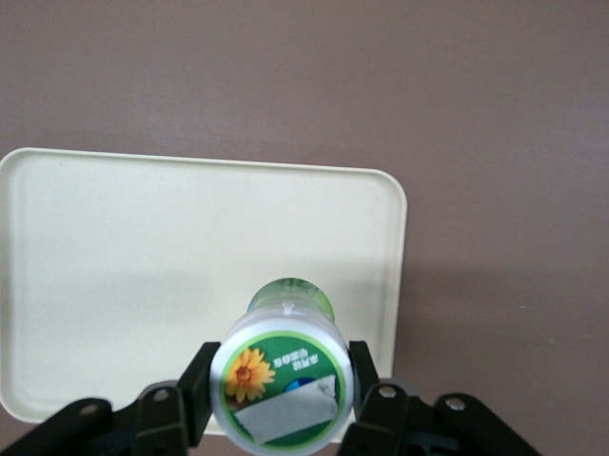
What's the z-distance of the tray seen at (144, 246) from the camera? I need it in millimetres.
approximately 351 millimeters
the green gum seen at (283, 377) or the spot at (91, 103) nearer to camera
the green gum seen at (283, 377)
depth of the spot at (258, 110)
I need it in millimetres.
approximately 341 millimeters
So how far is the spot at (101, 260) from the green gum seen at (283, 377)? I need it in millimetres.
approximately 293 millimeters
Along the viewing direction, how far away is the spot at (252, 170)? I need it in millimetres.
approximately 345 millimeters
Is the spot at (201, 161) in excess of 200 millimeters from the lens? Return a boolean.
true
